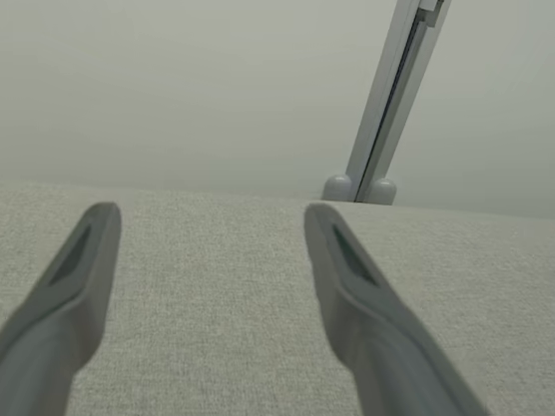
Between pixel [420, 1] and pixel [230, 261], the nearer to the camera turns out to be pixel [230, 261].
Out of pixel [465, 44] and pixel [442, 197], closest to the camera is pixel [465, 44].
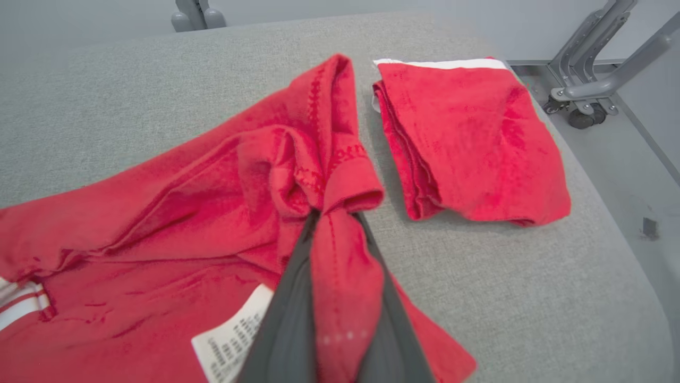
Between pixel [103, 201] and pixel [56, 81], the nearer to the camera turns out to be pixel [103, 201].
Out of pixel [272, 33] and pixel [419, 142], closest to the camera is pixel [419, 142].
